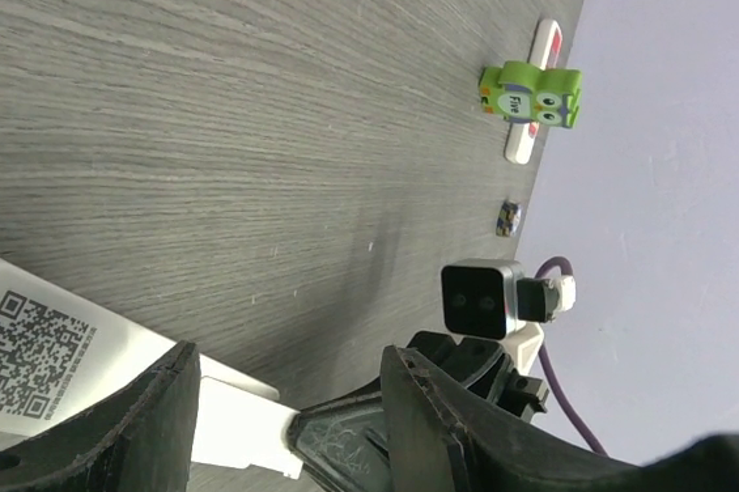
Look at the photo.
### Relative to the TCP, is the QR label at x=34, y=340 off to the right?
No.

